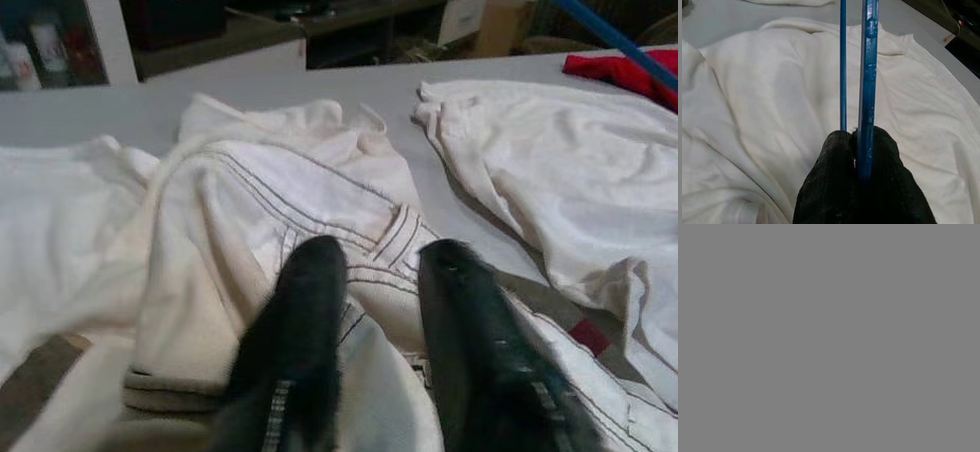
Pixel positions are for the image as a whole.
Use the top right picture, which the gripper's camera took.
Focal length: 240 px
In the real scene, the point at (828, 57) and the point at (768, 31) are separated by 7.5 cm, point to point.
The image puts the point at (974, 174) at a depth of 30.2 cm.
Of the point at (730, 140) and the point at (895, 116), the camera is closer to the point at (730, 140).
